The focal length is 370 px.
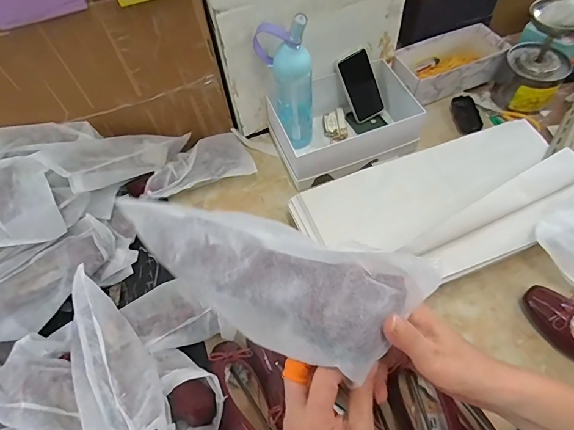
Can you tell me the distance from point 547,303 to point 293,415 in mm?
605

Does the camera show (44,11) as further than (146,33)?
No

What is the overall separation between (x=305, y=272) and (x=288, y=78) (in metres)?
0.56

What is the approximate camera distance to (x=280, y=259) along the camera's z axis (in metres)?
0.30

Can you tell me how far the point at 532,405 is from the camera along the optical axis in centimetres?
28.8

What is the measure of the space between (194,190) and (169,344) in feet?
1.17

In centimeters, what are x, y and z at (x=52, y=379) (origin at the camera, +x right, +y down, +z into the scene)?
(-34.8, 24.4, 55.5)

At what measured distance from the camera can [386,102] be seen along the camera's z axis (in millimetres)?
916

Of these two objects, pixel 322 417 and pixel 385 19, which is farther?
pixel 385 19

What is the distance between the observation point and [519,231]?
691mm

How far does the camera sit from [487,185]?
76.2 centimetres

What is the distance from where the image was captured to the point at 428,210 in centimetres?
77.5

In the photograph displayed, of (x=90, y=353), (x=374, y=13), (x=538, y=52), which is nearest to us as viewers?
(x=90, y=353)

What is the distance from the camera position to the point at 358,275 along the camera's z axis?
281 millimetres

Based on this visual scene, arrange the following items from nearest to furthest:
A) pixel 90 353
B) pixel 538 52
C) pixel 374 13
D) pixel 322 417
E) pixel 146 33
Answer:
pixel 322 417 < pixel 90 353 < pixel 146 33 < pixel 374 13 < pixel 538 52

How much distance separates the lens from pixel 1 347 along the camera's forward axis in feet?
2.22

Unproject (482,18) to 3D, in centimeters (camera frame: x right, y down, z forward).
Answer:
(50.2, -50.5, 96.3)

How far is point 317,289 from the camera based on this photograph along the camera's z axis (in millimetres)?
285

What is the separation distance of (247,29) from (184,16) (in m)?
0.11

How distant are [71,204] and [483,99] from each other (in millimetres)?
1010

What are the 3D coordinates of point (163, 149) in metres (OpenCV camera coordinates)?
(-0.274, -0.146, 0.834)

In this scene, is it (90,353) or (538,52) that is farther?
(538,52)

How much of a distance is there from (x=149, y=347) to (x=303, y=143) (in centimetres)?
56.4
